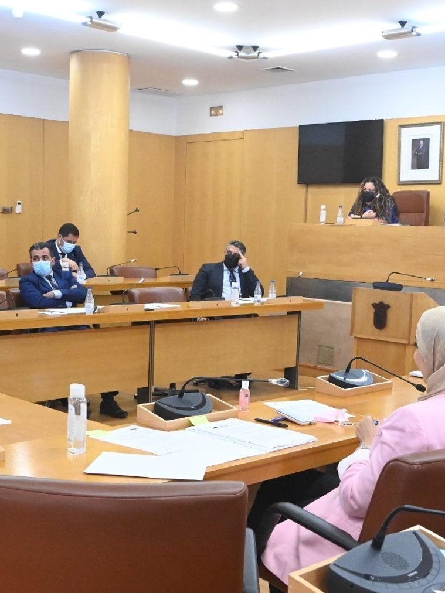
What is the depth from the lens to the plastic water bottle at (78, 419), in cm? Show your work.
Edge pixels: (77, 383), (77, 454)
Physical size across the line of sight ≈ 20.4 cm
Size in pixels = 454 − 383 = 71 px
Focal length ≈ 810 px
Depth = focal length × physical size ÷ size in pixels = 810 × 20.4 ÷ 71 = 232.7 cm
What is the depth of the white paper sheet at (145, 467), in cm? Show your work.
Edge pixels: (91, 462), (206, 469)
Physical size across the line of sight ≈ 30.7 cm
Size in pixels = √((206 − 91)² + (469 − 462)²) = 115 px
Depth = focal length × physical size ÷ size in pixels = 810 × 30.7 ÷ 115 = 216.2 cm
